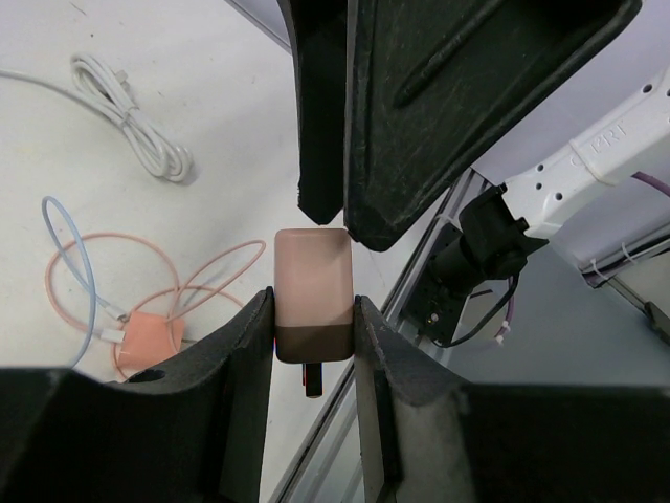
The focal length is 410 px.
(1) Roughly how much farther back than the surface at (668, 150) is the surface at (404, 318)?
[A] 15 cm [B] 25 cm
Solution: [A] 15 cm
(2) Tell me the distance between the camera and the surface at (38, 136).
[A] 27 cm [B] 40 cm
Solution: [B] 40 cm
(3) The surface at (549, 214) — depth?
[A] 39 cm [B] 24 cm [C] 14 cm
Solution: [A] 39 cm
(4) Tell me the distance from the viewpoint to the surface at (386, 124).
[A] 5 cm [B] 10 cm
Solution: [B] 10 cm
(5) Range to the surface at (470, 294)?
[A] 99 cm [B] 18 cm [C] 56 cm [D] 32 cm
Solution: [C] 56 cm
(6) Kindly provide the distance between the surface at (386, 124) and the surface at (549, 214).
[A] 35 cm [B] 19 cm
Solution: [A] 35 cm
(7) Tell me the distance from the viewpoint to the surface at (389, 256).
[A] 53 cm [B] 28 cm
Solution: [A] 53 cm
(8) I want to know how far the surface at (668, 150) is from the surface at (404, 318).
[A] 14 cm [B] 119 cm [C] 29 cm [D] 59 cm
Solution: [C] 29 cm
